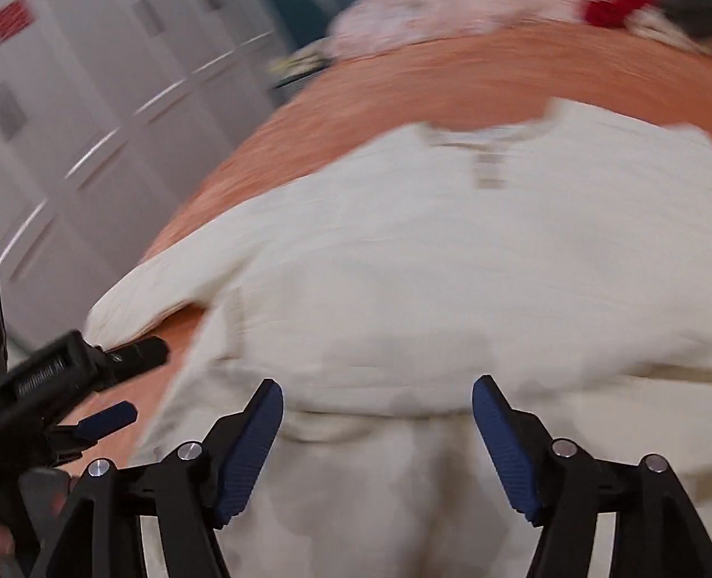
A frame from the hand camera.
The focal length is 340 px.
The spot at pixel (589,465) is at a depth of 6.1 centimetres.
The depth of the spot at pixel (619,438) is 11.6 centimetres.
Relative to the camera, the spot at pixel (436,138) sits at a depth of 39.1 centimetres.
